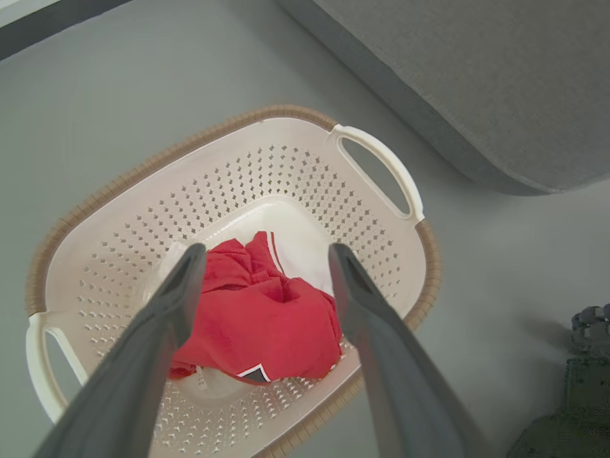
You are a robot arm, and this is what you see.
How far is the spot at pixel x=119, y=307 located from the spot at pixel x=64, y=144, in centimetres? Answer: 23.7 cm.
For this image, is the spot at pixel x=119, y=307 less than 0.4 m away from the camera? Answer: Yes.
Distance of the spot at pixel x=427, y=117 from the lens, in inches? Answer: 15.1 in.
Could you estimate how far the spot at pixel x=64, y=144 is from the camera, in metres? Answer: 0.366 m.
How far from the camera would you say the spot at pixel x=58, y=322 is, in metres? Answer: 0.199 m.
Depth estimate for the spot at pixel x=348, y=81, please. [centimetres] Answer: 50.4 cm.
